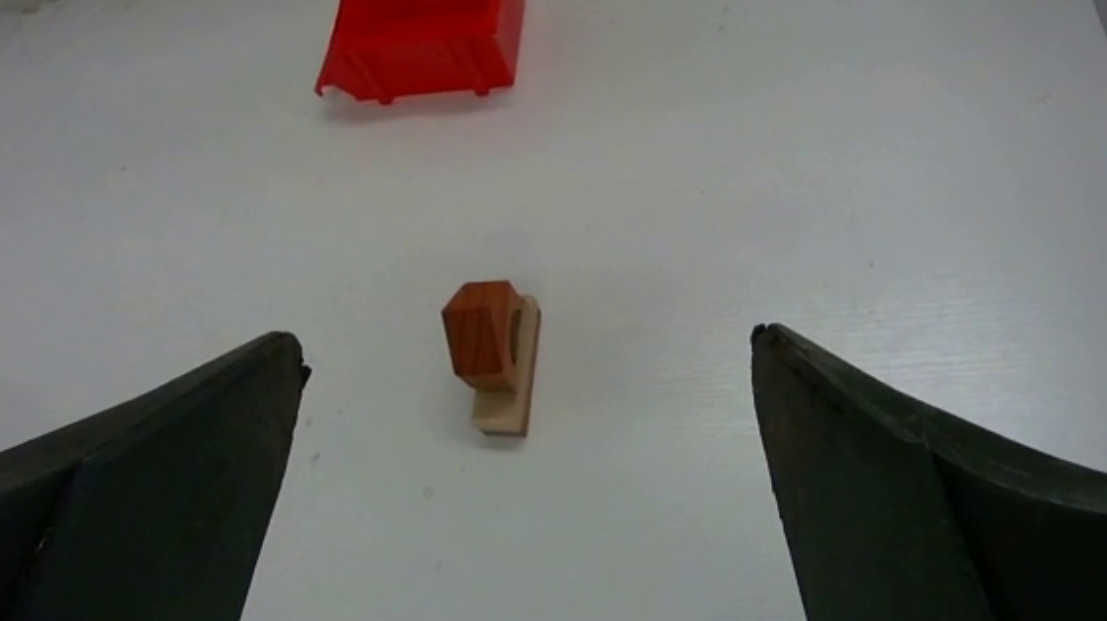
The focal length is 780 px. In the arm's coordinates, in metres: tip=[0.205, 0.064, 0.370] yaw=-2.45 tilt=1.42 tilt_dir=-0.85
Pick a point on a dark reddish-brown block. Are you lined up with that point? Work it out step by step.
Dark reddish-brown block: at (484, 328)
Where the gripper would land if lowered straight down: (701, 583)
Gap right in the picture ≈ -0.103 m
Gap up in the picture ≈ 0.132 m
Picture right, in the arm's axes = (cos(yaw), sin(yaw)) = (cos(-2.45), sin(-2.45)) = (-0.770, -0.638)
Picture up, in the arm's axes = (-sin(yaw), cos(yaw)) = (0.638, -0.770)
Move = gap right · picture right + gap up · picture up = -0.103 · (-0.770, -0.638) + 0.132 · (0.638, -0.770) = (0.164, -0.036) m
New position = tip + move = (0.205, 0.064) + (0.164, -0.036) = (0.369, 0.028) m
Distance to move = √(0.164² + (-0.036)²) = 0.168 m
Lined up (within 0.02 m)? 0.168 ≥ 0.02, so no
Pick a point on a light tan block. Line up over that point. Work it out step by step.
Light tan block: at (506, 405)
Where the gripper would land if lowered straight down: (701, 583)
Gap right in the picture ≈ -0.107 m
Gap up in the picture ≈ 0.106 m
Picture right, in the arm's axes = (cos(yaw), sin(yaw)) = (cos(-2.45), sin(-2.45)) = (-0.770, -0.638)
Picture up, in the arm's axes = (-sin(yaw), cos(yaw)) = (0.638, -0.770)
Move = gap right · picture right + gap up · picture up = -0.107 · (-0.770, -0.638) + 0.106 · (0.638, -0.770) = (0.150, -0.013) m
New position = tip + move = (0.205, 0.064) + (0.150, -0.013) = (0.355, 0.051) m
Distance to move = √(0.150² + (-0.013)²) = 0.151 m
Already lined up (within 0.02 m)? 0.151 ≥ 0.02, so no
